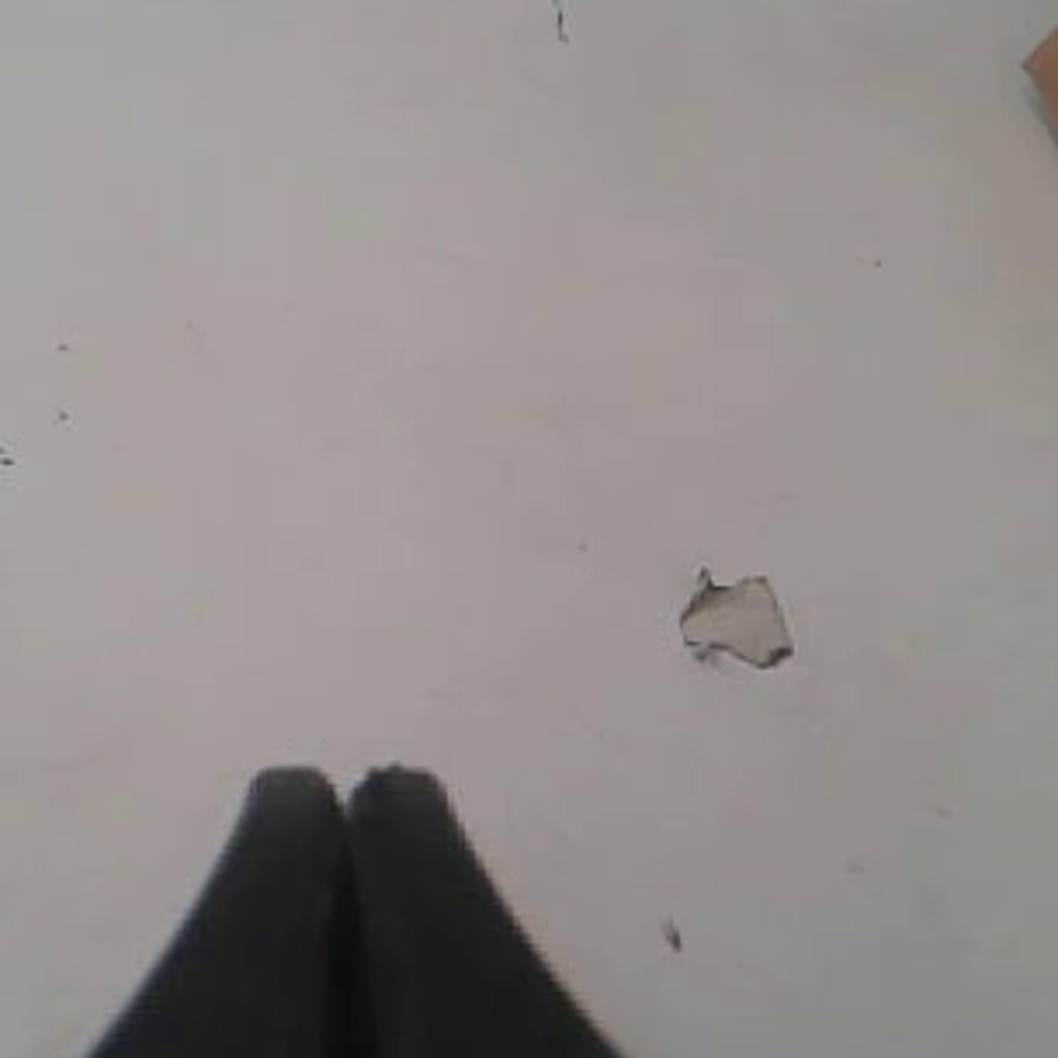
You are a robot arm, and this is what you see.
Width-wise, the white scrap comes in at 0.02 m.
